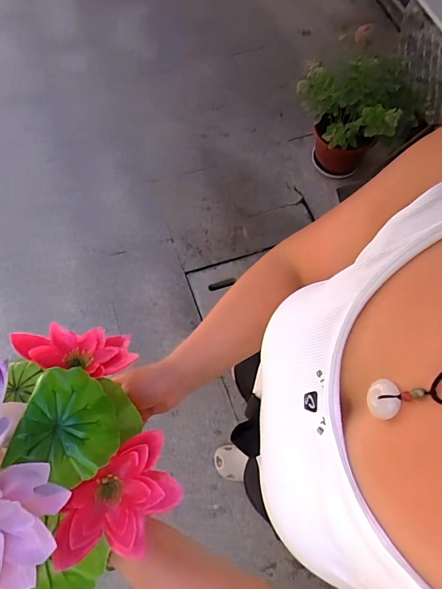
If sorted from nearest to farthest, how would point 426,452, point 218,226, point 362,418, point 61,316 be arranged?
1. point 426,452
2. point 362,418
3. point 61,316
4. point 218,226

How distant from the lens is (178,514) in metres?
1.27

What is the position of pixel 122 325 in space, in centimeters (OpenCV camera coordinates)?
(-37.2, 11.6, 151.7)

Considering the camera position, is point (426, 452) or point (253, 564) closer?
point (426, 452)

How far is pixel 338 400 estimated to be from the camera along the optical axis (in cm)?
29.9

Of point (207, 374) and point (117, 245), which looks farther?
point (117, 245)

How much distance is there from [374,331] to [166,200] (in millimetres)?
1556

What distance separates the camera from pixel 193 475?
51.64 inches

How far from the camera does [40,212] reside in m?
1.72

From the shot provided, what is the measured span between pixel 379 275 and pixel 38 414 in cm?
29.4

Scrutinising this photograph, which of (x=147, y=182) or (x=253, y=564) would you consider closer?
(x=253, y=564)

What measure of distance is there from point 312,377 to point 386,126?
132.5 centimetres

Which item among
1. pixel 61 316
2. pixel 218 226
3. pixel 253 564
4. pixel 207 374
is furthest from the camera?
pixel 218 226

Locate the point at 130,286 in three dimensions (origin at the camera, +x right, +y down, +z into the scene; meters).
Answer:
(-0.361, -0.034, 1.604)

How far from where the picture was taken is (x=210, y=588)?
368 millimetres

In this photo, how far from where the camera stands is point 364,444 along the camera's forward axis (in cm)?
26.9

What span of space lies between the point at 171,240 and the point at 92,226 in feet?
1.08

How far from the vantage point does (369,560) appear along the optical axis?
25.6 cm

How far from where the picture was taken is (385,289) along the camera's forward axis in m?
0.29

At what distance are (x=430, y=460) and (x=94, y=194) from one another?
170.0 cm

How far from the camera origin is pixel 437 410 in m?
0.22

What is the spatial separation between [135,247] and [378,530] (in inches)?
60.22

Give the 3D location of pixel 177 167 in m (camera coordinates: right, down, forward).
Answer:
(-0.195, -0.574, 1.819)
